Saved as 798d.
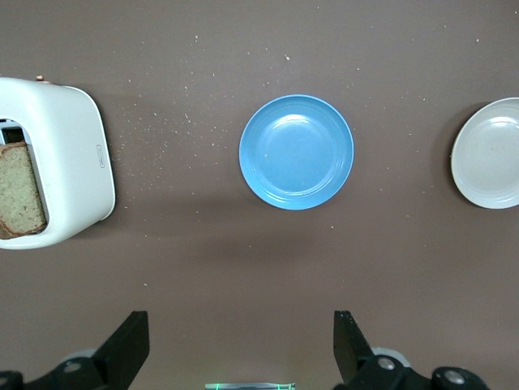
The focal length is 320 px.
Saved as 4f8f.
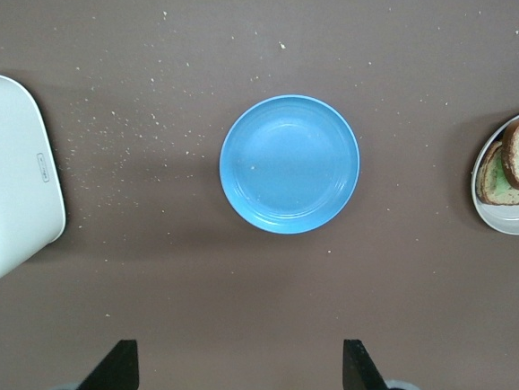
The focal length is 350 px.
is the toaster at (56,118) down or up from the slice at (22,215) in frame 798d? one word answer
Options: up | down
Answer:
up
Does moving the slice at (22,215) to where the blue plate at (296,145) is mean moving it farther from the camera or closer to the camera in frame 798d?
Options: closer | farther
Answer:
farther
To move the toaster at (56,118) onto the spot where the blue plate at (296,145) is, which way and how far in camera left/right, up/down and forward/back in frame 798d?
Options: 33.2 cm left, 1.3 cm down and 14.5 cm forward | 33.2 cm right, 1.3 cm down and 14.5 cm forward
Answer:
33.2 cm right, 1.3 cm down and 14.5 cm forward
